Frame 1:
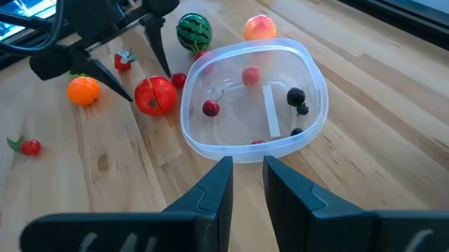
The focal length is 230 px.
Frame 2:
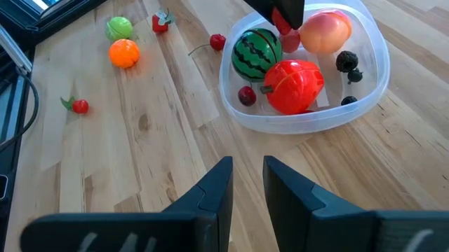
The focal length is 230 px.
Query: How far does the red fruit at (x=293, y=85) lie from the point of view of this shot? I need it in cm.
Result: about 24.5cm
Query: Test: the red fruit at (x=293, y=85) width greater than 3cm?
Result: yep
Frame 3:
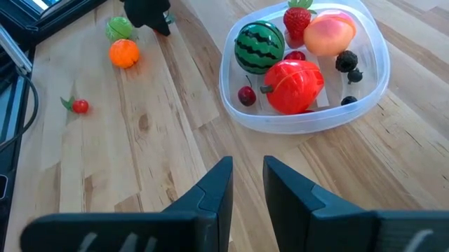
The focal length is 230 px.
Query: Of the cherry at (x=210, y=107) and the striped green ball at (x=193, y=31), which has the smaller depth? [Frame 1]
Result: the cherry
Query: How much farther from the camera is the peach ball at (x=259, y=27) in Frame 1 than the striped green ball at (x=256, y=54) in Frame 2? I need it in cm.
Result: 9.1cm
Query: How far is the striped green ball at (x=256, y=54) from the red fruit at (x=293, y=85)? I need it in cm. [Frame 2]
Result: about 6.2cm
